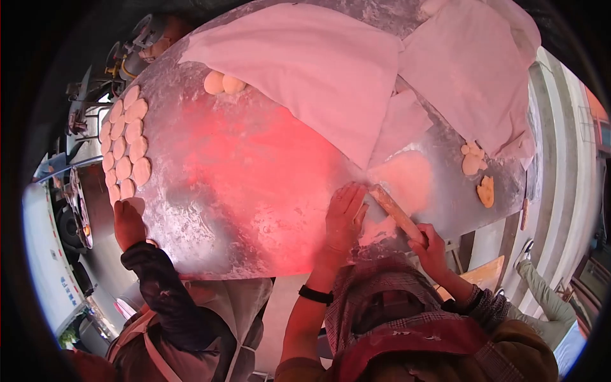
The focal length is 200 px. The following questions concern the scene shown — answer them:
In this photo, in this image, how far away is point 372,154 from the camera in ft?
1.30

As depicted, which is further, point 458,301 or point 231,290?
point 231,290

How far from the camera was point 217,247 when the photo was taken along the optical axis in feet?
1.63

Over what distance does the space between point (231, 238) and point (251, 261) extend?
0.277 feet

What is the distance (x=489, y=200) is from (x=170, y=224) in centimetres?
97.1

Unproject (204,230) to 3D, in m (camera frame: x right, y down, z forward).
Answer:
(-0.343, 0.082, 0.487)

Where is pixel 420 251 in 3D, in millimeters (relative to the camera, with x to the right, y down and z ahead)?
(210, 106, 374)

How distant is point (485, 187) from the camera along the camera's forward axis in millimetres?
392

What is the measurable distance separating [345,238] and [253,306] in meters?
0.56

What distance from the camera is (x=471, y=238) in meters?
1.09

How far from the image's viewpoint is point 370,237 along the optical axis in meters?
0.46

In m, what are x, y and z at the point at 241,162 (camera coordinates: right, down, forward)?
(-0.196, -0.095, 0.434)

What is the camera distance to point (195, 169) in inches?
17.51

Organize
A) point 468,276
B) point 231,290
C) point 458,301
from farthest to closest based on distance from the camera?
point 468,276, point 231,290, point 458,301

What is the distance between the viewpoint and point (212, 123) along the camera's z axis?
1.347ft

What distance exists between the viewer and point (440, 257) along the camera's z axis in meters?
0.34

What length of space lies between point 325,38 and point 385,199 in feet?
1.14

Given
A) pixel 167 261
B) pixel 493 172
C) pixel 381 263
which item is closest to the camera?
pixel 167 261

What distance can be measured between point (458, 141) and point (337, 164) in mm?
317

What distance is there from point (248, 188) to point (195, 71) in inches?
15.14

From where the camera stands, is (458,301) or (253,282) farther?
(253,282)

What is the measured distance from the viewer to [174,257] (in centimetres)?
52.7

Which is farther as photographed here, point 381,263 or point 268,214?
point 381,263
